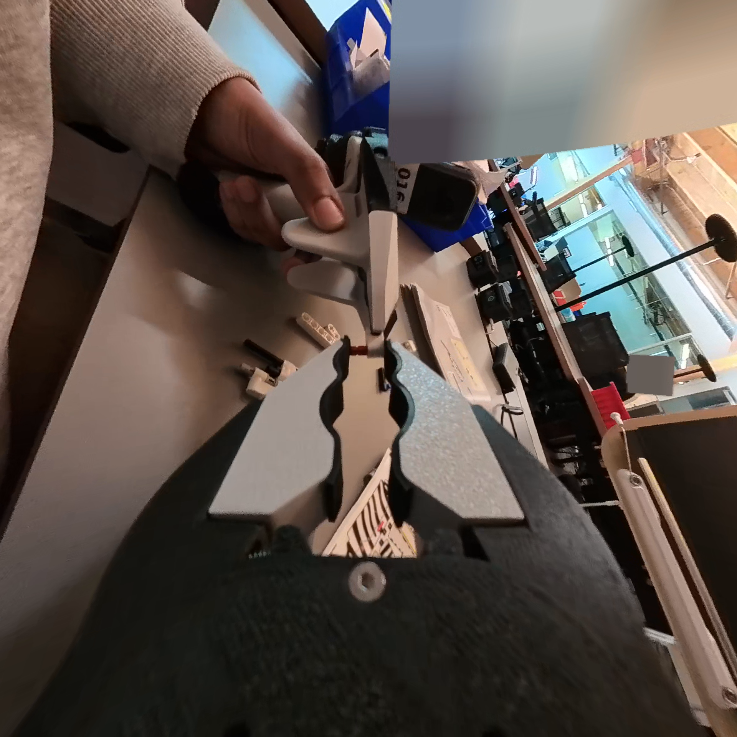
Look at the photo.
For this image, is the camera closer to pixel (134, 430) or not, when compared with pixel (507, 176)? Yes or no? yes
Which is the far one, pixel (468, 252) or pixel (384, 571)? pixel (468, 252)
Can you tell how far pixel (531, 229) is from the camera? 2916 millimetres
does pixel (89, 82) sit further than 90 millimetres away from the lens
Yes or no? yes
